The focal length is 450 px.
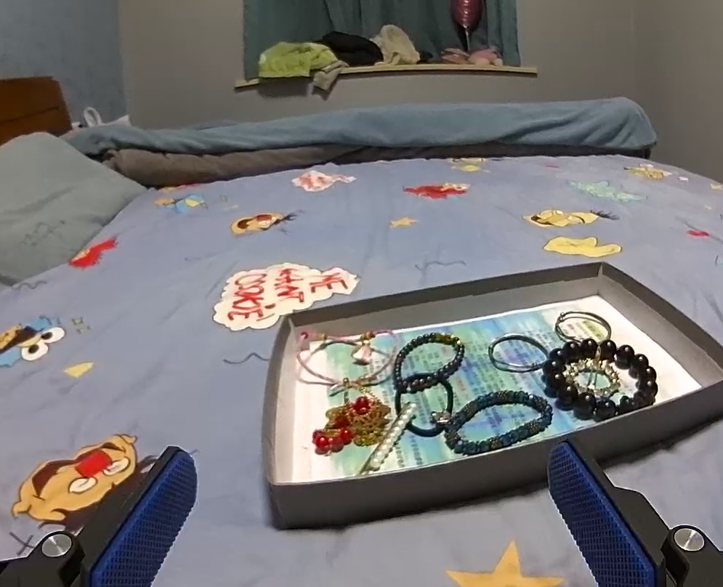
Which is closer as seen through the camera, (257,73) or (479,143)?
(479,143)

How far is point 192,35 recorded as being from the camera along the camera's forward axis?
6.507 ft

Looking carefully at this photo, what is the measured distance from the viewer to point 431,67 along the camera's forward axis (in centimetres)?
214.9

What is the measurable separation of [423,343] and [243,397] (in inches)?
5.72

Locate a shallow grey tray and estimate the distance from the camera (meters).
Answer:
[501, 479], 0.200 meters

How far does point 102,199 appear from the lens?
92.1 cm

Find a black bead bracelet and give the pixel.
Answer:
(601, 379)

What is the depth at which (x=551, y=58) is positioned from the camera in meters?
2.079

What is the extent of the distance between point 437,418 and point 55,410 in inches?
12.05

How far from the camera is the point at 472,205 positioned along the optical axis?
71.8cm

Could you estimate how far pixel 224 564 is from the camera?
0.176m

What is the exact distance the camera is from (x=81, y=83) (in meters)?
1.600

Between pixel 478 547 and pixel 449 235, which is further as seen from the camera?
pixel 449 235

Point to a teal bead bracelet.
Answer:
(498, 423)

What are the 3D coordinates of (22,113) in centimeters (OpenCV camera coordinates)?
(-117.8, -65.0, 113.7)

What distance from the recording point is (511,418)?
26.0cm

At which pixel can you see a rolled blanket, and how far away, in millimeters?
(374, 132), 1187 millimeters

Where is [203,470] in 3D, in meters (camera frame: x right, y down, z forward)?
(-0.096, 0.105, 0.244)

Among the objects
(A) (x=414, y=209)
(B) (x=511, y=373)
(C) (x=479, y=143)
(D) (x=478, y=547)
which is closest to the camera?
(D) (x=478, y=547)

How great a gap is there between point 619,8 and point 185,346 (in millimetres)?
2815

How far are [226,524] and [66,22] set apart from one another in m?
2.194
